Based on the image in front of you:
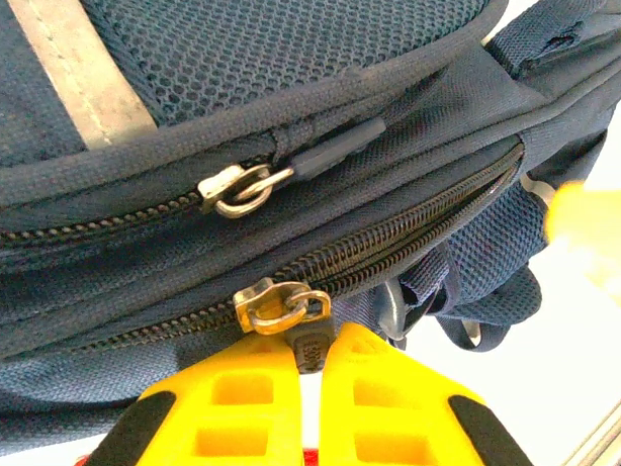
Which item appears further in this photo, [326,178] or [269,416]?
[326,178]

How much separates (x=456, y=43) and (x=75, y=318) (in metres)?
0.09

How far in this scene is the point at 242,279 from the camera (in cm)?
8.0

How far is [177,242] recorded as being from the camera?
0.07m

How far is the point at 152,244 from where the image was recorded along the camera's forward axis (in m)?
0.07

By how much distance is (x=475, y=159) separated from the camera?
10.5 centimetres

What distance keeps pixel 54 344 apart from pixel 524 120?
0.13 metres

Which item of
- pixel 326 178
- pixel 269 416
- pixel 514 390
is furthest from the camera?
pixel 514 390

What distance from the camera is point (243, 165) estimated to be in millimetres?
70

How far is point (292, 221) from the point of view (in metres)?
0.08

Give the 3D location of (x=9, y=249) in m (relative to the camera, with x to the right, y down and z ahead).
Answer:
(-0.046, 0.002, 0.060)

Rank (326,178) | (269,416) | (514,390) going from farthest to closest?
(514,390) > (326,178) > (269,416)

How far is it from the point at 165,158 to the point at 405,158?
0.05 m

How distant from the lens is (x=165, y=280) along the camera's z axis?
73mm

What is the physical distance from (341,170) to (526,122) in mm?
65

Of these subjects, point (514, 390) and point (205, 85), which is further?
point (514, 390)

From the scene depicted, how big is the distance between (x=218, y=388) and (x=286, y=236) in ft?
0.10

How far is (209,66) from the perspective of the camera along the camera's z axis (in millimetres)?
68

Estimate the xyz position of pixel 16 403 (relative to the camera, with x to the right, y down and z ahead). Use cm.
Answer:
(-5.5, 3.2, 7.3)

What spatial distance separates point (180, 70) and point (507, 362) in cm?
30.7

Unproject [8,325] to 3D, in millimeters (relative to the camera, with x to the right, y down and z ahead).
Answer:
(-50, 15, 65)

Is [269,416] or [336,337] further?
[336,337]

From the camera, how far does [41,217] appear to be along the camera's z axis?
5.9 centimetres
